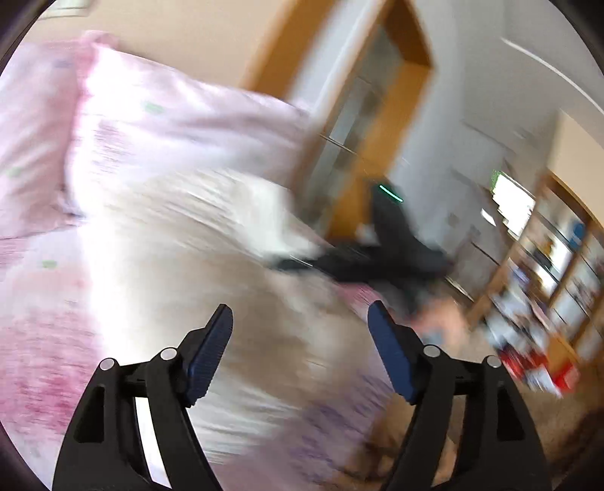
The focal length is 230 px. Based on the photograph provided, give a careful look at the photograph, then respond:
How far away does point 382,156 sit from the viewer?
156.2cm

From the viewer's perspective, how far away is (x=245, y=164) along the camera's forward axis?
0.446 metres

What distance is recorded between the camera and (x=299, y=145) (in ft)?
1.847

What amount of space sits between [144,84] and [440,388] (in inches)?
19.19

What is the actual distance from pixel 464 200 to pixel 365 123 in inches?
124.25

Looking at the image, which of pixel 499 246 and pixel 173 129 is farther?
pixel 499 246

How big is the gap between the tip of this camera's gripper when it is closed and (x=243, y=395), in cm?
14.8

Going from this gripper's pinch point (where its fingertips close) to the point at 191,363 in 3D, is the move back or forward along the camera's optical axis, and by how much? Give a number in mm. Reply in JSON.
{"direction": "back", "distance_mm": 63}

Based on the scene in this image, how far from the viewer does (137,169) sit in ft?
1.039

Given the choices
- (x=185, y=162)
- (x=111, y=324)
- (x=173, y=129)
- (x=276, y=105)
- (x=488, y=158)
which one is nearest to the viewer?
(x=111, y=324)

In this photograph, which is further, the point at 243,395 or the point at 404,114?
the point at 404,114

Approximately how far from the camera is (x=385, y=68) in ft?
4.083

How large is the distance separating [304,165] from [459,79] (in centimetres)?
281.9

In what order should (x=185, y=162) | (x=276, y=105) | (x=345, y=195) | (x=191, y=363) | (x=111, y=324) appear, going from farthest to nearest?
(x=345, y=195), (x=276, y=105), (x=185, y=162), (x=111, y=324), (x=191, y=363)

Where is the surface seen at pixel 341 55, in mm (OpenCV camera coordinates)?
(147, -681, 619)

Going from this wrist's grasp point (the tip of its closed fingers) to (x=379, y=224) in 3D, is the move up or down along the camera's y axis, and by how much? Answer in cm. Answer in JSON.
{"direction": "up", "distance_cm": 5.2}

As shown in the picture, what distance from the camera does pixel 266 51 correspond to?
1.487ft

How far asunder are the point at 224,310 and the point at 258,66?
62.7cm

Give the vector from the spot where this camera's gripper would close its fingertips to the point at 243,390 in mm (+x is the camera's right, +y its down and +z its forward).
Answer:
(-59, 116, 71)

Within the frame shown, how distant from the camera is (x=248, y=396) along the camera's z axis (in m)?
0.198

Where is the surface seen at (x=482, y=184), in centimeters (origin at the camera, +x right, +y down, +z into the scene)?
(324.6, -108.3, 312.1)

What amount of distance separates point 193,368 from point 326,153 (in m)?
1.529

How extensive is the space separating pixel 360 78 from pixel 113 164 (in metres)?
1.474

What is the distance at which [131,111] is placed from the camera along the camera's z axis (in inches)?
9.82

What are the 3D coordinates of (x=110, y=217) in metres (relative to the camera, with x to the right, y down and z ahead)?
(-0.344, -0.050, 0.312)

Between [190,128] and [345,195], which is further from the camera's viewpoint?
[345,195]

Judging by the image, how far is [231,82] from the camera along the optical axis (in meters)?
0.468
